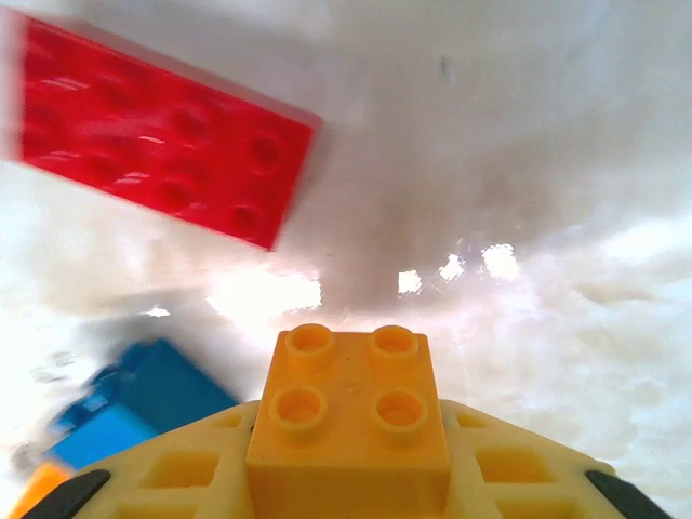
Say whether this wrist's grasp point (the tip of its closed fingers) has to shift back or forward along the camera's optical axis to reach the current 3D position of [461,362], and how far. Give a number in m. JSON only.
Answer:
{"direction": "forward", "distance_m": 0.045}

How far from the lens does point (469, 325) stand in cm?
13.2

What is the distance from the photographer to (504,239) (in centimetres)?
11.9

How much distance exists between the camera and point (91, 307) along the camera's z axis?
0.136 meters

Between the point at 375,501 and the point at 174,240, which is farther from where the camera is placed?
the point at 174,240

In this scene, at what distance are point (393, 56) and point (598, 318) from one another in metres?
0.097

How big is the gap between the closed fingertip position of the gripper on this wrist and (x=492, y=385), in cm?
6.8

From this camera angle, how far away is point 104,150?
0.304 ft

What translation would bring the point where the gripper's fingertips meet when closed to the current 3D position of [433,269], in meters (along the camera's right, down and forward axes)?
(0.025, -0.034, 0.031)

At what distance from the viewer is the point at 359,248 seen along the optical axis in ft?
0.401

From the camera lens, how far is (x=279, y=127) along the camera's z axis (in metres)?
0.090

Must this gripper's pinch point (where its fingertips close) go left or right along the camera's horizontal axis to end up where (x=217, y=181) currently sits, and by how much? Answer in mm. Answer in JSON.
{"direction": "left", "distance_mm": 29}

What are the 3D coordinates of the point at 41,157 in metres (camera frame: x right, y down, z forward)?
(-0.068, -0.024, 0.094)

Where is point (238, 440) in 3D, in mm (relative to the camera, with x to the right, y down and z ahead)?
(-18, 30, 72)

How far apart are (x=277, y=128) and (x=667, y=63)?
92mm

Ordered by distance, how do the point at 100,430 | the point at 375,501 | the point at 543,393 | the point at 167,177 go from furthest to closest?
the point at 543,393 > the point at 100,430 > the point at 167,177 > the point at 375,501

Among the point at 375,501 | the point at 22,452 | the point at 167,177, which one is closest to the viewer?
the point at 375,501

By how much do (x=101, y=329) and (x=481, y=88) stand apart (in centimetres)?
13.6

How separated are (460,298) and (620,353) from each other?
56 millimetres

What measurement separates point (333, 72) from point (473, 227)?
2.16 inches

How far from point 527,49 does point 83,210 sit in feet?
0.410

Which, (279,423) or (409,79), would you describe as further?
(409,79)

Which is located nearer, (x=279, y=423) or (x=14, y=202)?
(x=279, y=423)

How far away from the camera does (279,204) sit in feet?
0.318

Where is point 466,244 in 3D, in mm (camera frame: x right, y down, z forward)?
(34, -5, 120)

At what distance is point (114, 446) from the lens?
11.7 cm

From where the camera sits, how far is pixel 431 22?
9.7cm
